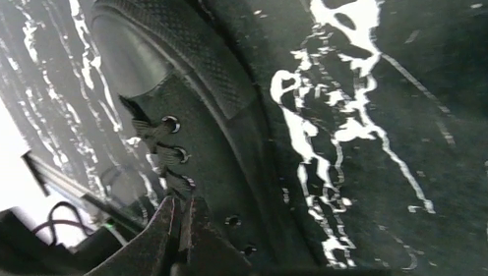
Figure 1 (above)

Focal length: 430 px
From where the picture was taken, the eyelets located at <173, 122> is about 20.6 cm away.
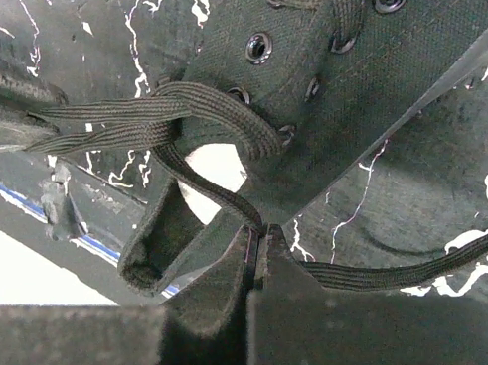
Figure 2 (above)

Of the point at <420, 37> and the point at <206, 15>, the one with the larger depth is the point at <206, 15>.
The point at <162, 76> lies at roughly 21.7 cm from the camera.
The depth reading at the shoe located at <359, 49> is 12.1 cm.
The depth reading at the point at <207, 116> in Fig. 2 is 12.2 cm.
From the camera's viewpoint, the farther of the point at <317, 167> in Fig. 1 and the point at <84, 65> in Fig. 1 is the point at <84, 65> in Fig. 1.
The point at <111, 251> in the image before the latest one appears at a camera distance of 49.6 cm.
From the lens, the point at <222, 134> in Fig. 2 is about 12.8 cm away.
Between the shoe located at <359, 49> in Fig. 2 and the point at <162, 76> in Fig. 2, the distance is 12.1 cm.
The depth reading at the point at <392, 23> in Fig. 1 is 15.4 cm.
